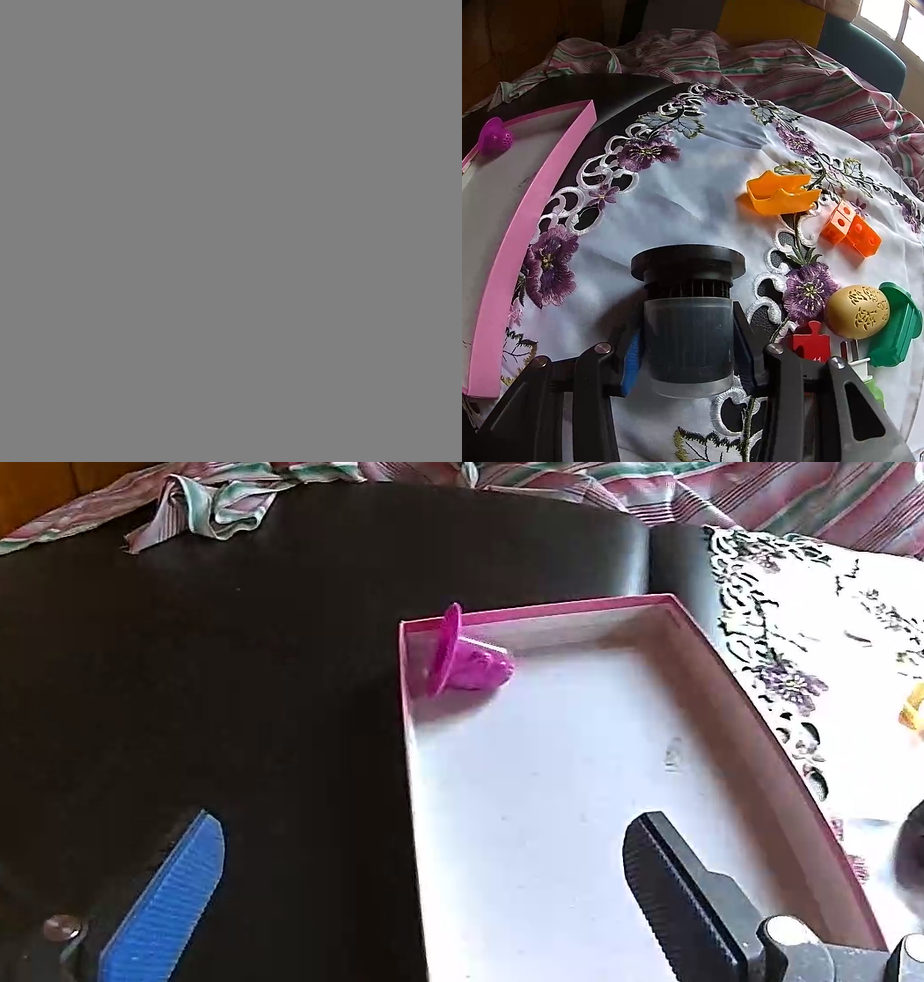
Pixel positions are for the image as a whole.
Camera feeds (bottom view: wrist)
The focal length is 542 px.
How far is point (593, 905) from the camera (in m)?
0.213
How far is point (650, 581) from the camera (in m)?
0.429
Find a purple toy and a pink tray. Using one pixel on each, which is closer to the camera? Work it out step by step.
Purple toy: pixel (471, 663), depth ≈ 30.1 cm
Pink tray: pixel (603, 839), depth ≈ 23.8 cm
Compare the depths: 23.8 < 30.1
Closer to the camera: pink tray
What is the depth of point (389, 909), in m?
0.225
